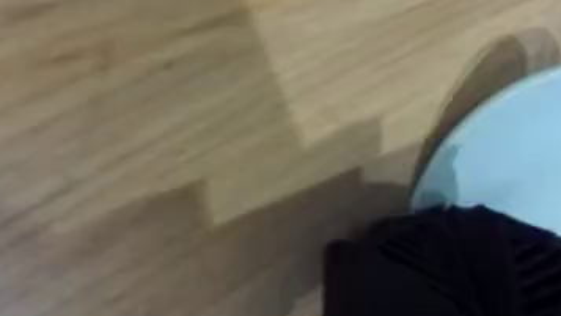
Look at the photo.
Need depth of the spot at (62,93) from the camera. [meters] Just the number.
0.104

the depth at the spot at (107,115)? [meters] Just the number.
0.111

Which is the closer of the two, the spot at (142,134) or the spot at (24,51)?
spot at (24,51)

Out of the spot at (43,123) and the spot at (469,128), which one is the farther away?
spot at (469,128)

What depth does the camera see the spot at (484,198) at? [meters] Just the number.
0.195

